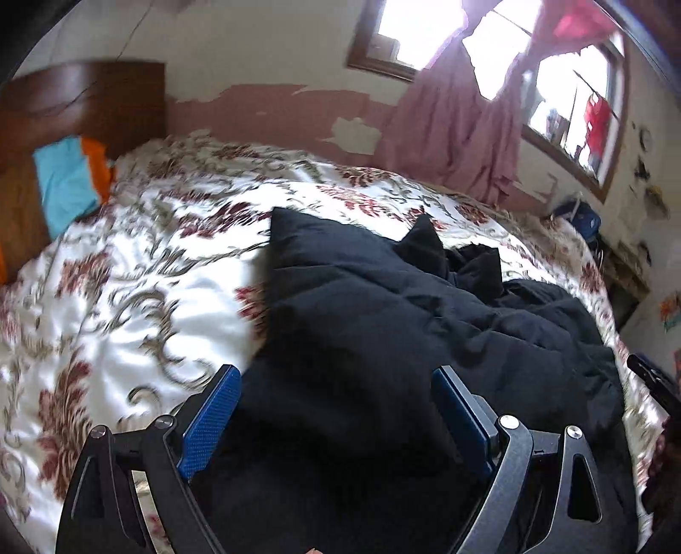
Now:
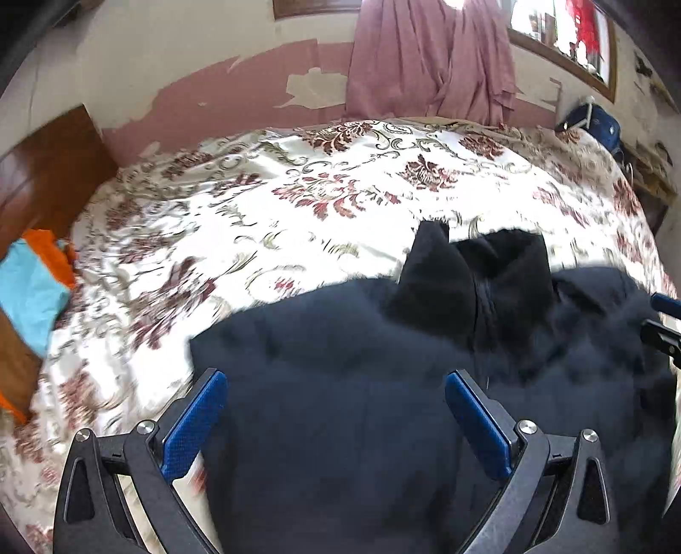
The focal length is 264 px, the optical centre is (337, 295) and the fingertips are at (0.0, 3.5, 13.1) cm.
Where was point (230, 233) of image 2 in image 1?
[283, 197]
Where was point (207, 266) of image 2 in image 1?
[262, 208]
